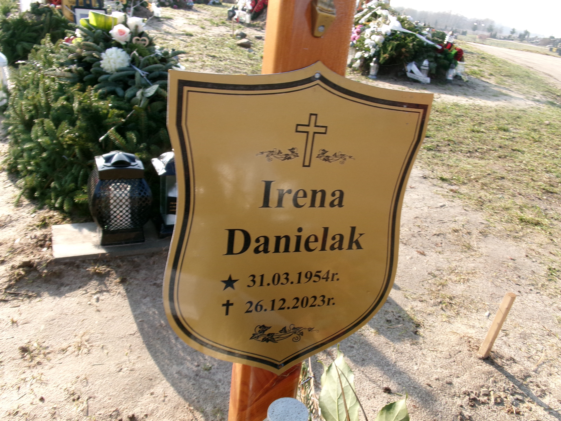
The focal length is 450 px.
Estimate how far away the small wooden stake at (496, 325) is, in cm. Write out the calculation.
Edges: (511, 292), (480, 358)
Actual span ≈ 21.0 cm
Apparent span = √((511 - 480)² + (358 - 292)²) = 73 px
Distance from the camera = focal length · actual span / apparent span = 450 · 21.0 / 73 = 129.5 cm
